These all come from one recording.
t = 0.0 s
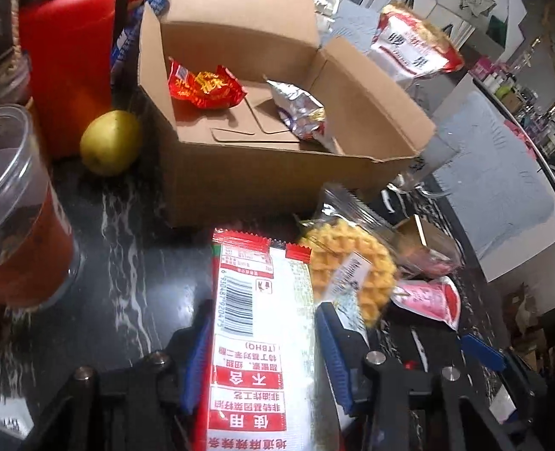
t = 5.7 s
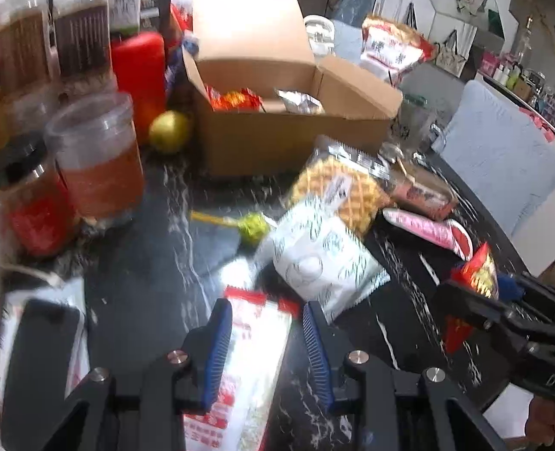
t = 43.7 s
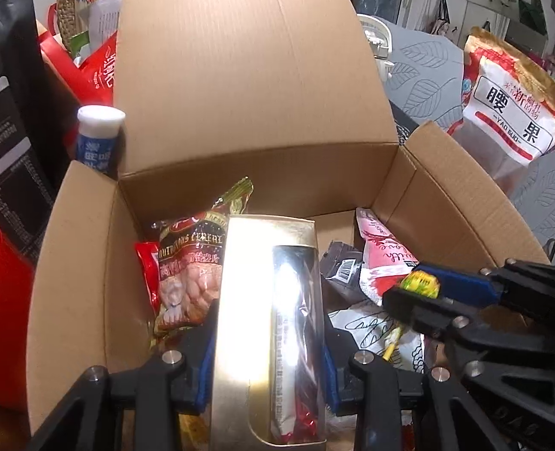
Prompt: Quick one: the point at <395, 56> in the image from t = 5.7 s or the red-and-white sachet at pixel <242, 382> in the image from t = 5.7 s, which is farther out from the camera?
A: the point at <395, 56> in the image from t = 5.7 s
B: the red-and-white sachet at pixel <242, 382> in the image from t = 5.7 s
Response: A

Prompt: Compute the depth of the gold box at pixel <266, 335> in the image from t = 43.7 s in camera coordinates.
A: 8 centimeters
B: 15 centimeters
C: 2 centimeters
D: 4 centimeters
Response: A

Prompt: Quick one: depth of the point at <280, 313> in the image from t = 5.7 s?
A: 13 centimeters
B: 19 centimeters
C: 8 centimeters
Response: B

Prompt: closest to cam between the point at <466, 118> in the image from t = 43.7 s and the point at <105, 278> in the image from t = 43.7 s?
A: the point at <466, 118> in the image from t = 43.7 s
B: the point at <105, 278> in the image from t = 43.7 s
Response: B

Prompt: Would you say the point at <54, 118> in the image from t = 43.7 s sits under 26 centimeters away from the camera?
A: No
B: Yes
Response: B

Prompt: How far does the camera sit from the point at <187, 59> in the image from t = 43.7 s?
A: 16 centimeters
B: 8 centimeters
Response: A

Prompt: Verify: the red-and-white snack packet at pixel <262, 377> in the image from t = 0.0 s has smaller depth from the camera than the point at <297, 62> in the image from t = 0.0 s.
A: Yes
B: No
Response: A

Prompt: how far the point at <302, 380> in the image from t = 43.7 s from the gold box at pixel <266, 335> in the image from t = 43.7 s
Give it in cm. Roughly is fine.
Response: 2 centimeters

